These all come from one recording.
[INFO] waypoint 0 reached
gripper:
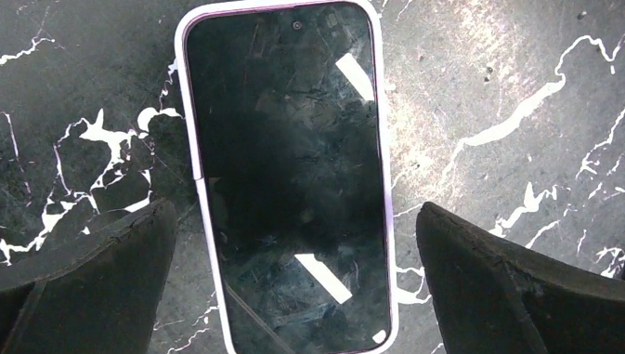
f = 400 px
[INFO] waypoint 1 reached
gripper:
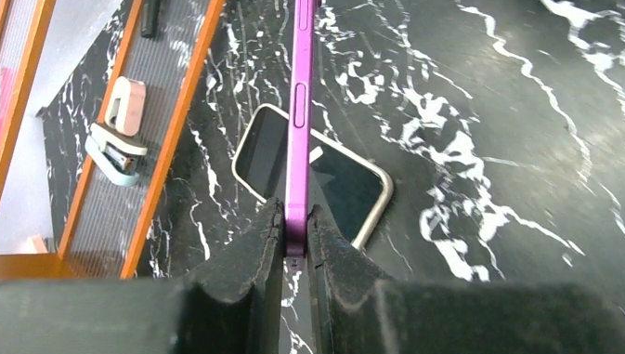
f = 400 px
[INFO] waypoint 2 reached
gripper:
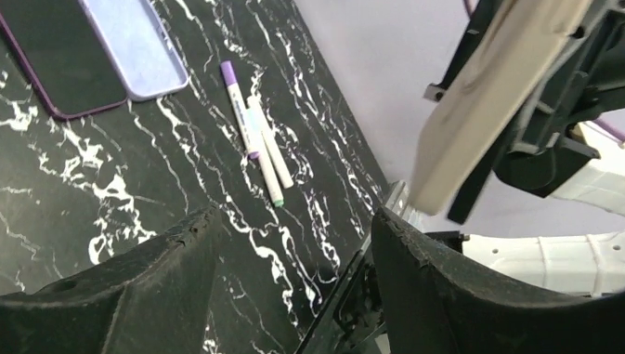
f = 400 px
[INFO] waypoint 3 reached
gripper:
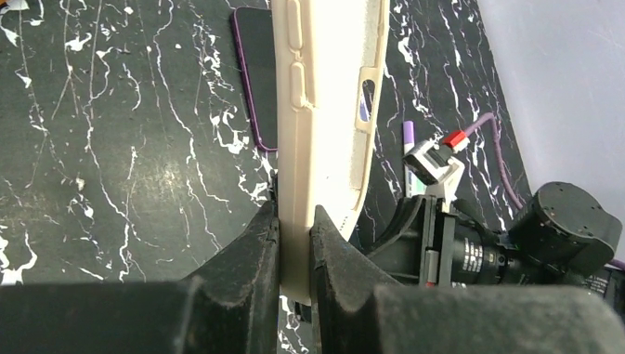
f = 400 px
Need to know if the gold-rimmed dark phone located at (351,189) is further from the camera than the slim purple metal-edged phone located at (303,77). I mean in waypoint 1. yes
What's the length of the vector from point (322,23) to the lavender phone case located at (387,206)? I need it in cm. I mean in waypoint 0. 7.4 cm
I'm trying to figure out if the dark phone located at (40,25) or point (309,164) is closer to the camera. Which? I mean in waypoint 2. the dark phone located at (40,25)
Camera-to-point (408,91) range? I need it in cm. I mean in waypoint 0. 16.4 cm
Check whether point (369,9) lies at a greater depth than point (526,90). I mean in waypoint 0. no
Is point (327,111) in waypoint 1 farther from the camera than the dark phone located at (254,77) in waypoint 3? no
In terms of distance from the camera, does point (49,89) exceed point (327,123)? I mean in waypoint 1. yes
